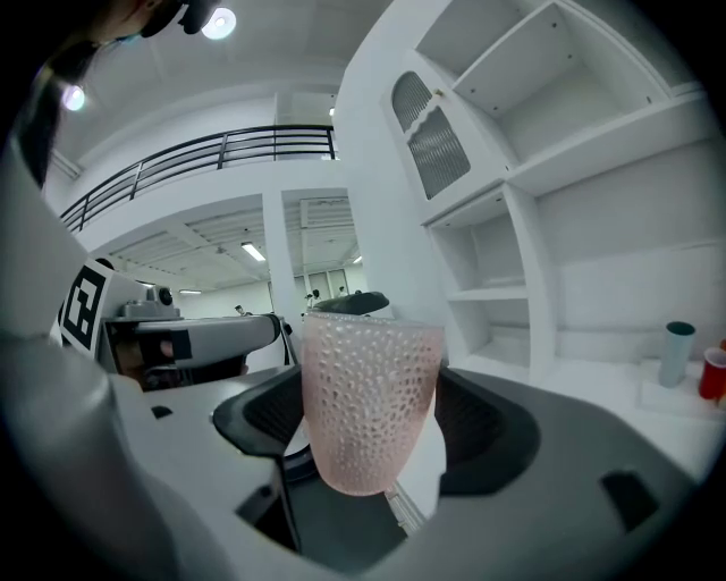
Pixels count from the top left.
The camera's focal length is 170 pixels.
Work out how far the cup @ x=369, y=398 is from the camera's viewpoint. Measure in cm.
Looks like 6.7 centimetres.

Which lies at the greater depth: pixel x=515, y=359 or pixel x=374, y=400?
Pixel x=515, y=359 is more distant.

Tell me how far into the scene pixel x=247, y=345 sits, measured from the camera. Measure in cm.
10.1 centimetres from the camera.

